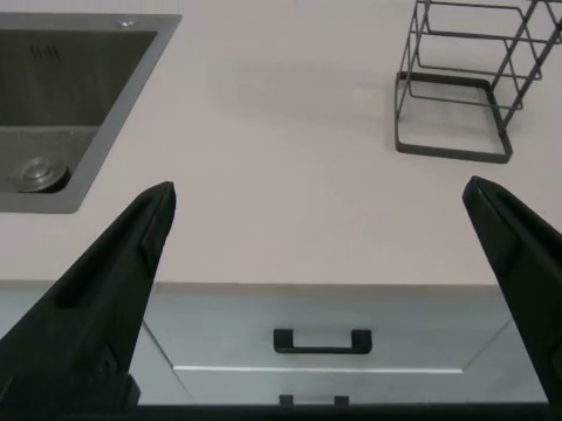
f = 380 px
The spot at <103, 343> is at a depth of 8.2 centimeters.
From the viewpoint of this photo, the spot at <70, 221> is 35.2 centimeters away.
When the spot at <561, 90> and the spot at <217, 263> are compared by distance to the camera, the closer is the spot at <217, 263>.
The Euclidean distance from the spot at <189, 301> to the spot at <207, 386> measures 25.7 centimeters.
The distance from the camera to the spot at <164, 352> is 45.9 centimeters.
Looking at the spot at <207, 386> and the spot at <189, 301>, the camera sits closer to the spot at <189, 301>.
